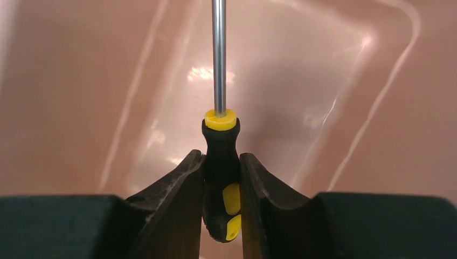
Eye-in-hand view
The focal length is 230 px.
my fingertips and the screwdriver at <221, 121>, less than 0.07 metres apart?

yes

